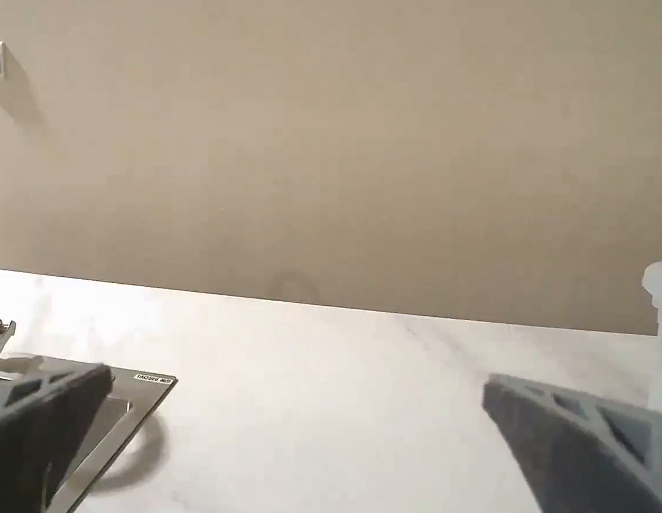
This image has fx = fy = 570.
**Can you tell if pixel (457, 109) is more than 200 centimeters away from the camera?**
Nope.

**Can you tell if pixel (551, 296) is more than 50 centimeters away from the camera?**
Yep.

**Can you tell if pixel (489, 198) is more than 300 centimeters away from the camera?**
Nope.

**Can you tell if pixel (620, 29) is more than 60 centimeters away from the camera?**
Yep.

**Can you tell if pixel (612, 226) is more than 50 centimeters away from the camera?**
Yep.

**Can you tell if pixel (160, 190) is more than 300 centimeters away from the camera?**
Nope.

